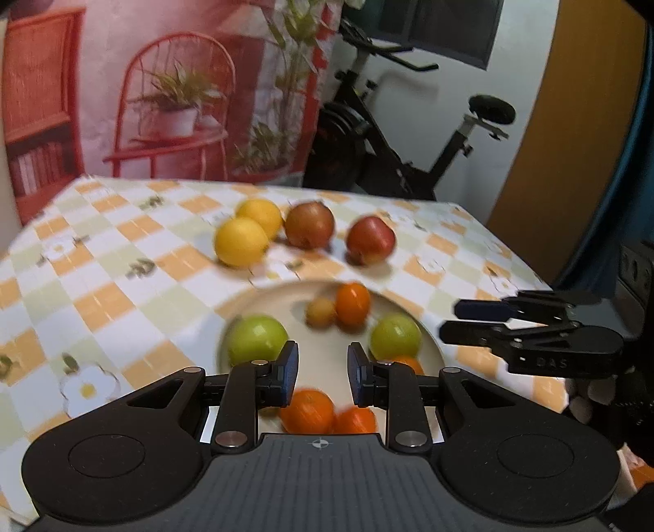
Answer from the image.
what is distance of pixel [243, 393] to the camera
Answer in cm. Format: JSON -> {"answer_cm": 8.4}
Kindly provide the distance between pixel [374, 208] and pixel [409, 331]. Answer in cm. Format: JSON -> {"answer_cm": 35.5}
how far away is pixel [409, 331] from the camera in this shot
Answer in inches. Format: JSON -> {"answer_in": 10.0}
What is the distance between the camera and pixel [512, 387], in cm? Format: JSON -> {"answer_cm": 27.2}
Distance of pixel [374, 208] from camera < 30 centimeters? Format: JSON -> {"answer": false}
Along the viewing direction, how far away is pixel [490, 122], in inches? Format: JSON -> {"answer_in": 42.6}
